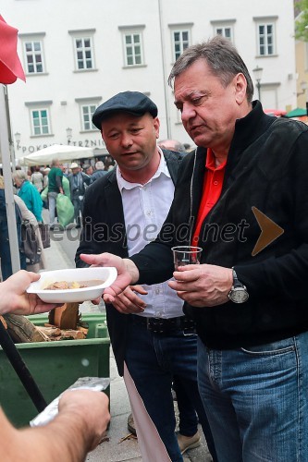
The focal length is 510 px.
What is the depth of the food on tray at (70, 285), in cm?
202.7
